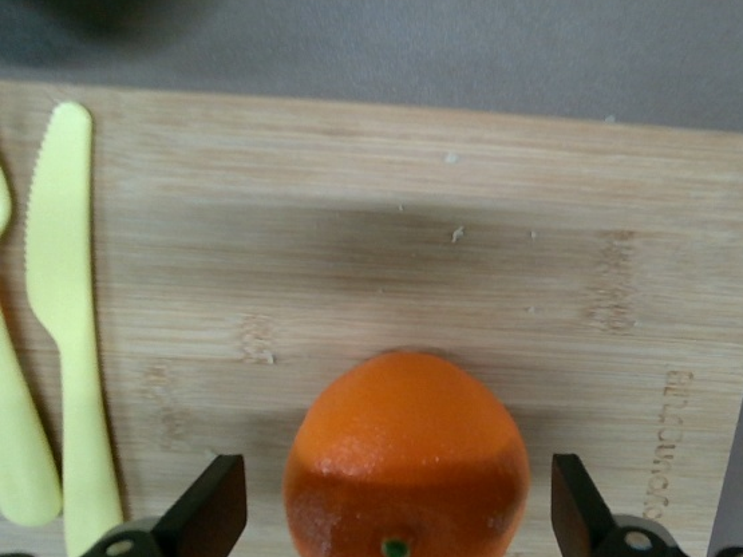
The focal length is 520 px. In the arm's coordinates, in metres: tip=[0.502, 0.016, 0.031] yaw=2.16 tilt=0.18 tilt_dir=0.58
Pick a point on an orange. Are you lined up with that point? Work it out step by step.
Orange: pixel (406, 467)
Where the gripper would land: (400, 465)
Offset right in the picture ~ 0.004 m
Offset up in the picture ~ 0.017 m
Picture right, in the arm's axes = (cos(yaw), sin(yaw)) = (cos(2.16), sin(2.16)) = (-0.556, 0.831)
Picture up, in the arm's axes = (-sin(yaw), cos(yaw)) = (-0.831, -0.556)
Move = offset right * picture right + offset up * picture up = 0.004 * (-0.556, 0.831) + 0.017 * (-0.831, -0.556) = (-0.016, -0.006) m
New position = tip + move = (0.502, 0.016) + (-0.016, -0.006) = (0.486, 0.010) m
Distance to move = sqrt((-0.016)**2 + (-0.006)**2) = 0.017 m
Lined up (within 0.02 m)? 0.017 < 0.02, so yes
